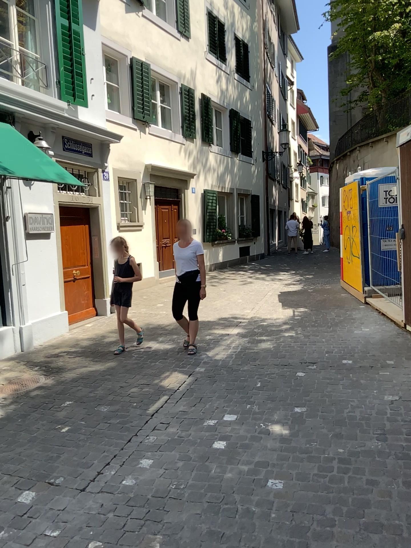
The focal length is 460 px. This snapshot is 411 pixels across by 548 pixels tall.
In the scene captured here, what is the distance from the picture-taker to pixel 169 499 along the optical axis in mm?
2639

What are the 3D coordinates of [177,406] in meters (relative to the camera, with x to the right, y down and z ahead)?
(-0.25, 1.16, 3.95)

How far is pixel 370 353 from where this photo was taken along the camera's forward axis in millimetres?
4984

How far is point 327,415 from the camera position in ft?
11.7

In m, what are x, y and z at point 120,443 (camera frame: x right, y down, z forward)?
(-0.63, 1.25, 3.35)

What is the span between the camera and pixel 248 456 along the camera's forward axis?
3047 mm

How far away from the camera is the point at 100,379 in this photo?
4.68 meters

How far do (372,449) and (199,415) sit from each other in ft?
4.52

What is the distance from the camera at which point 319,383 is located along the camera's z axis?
4.26 metres

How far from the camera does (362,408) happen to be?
3615 millimetres

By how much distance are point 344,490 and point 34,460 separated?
6.70ft

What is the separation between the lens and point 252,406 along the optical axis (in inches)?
151

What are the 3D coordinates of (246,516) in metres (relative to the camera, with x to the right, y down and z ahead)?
(0.21, 1.30, 2.44)

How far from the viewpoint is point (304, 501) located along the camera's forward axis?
99.2 inches

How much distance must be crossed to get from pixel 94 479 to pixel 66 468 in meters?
0.25
